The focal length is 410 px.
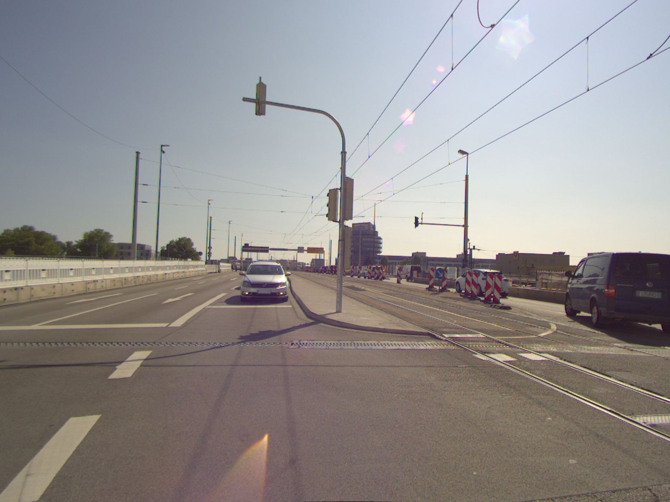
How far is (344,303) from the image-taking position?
12912 millimetres

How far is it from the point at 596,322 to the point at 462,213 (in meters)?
28.6

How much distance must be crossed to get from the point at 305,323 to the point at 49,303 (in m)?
9.29

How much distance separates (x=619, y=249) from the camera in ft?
31.8

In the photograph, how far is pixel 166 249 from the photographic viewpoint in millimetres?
44934

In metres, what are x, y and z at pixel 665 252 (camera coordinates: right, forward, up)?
(7.82, 9.42, -0.03)

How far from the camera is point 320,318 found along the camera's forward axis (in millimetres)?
10277

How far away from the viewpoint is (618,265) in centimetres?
968

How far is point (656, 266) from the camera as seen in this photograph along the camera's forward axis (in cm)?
935

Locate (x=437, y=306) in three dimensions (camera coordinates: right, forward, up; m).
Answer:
(3.41, 13.47, -1.74)

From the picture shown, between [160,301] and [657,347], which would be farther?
[160,301]

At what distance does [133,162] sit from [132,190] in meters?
2.20

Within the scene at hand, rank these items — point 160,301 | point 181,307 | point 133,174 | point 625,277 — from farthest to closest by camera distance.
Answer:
point 133,174, point 160,301, point 181,307, point 625,277

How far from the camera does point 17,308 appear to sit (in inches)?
484

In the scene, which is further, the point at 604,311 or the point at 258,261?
the point at 258,261

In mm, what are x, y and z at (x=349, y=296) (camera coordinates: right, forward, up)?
(571, 15849, -1681)

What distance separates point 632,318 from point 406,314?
5377mm

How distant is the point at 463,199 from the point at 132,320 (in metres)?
33.1

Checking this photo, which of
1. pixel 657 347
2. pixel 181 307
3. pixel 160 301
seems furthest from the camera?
pixel 160 301

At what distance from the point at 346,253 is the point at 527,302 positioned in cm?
929

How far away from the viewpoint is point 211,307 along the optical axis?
12901 mm

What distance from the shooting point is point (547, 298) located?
20130 millimetres

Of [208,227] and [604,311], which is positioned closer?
[604,311]
